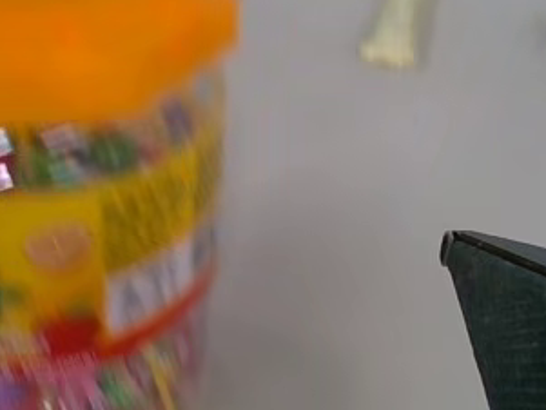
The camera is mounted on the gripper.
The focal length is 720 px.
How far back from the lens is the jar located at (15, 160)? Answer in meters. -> 0.18 m, roughly.
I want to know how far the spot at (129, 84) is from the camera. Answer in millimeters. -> I'd say 183 mm.
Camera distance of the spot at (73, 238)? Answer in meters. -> It's about 0.20 m away.
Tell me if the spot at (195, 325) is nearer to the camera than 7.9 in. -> no
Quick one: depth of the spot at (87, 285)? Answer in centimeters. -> Close to 22 cm.
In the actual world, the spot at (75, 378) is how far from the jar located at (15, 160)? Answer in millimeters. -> They're about 93 mm apart.
